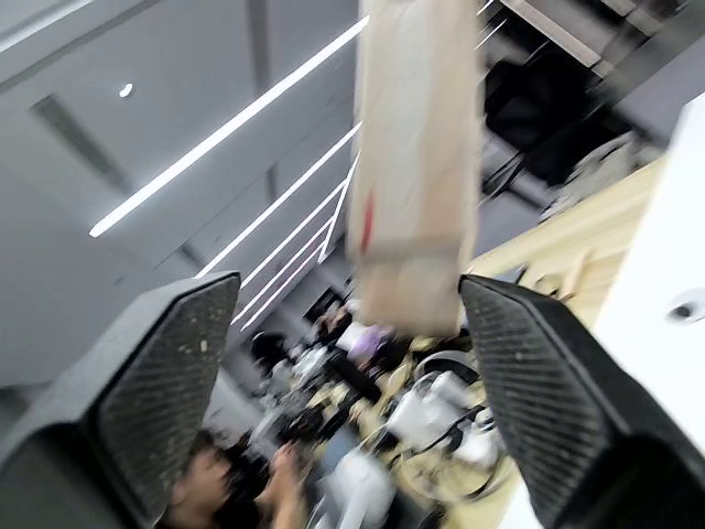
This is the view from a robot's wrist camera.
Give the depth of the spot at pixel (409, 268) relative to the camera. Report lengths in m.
Roughly 0.109 m.

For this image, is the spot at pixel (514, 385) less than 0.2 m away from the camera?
Yes.

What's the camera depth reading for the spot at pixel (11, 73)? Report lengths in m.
Roughly 1.424 m.

